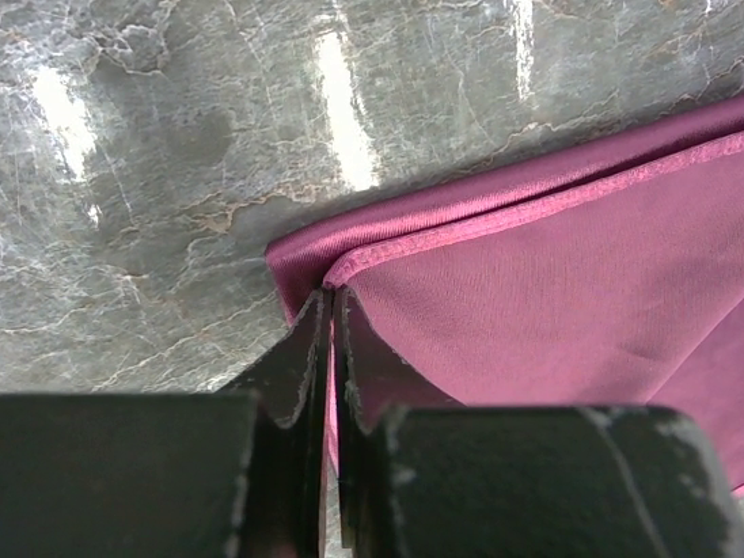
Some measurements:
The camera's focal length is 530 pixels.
The gap from the gripper tips to the cloth at 592,273 is around 0.092 m.
